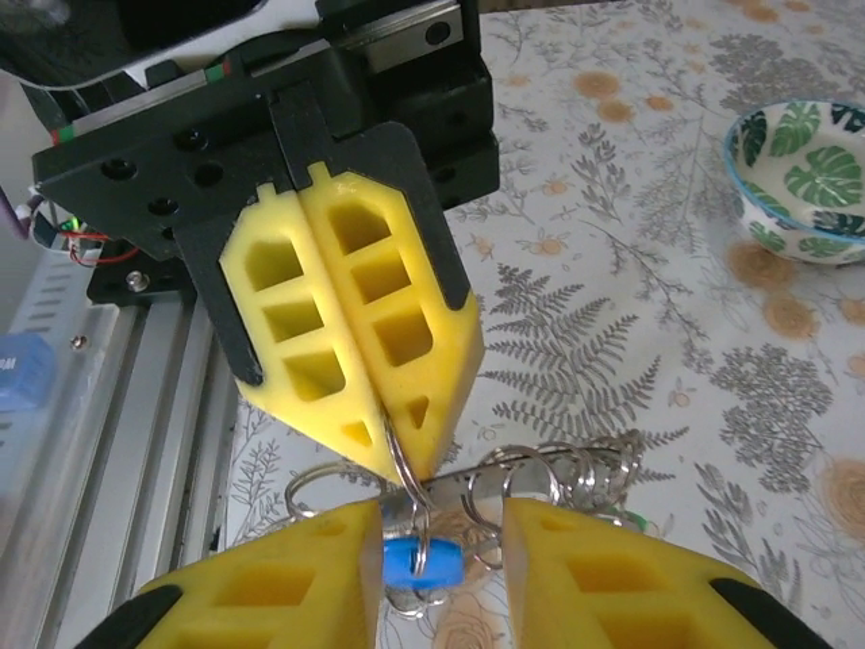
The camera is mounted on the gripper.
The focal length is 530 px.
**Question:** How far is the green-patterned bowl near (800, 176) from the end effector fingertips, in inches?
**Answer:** 14.8

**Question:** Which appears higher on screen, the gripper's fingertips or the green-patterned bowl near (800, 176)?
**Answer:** the green-patterned bowl near (800, 176)

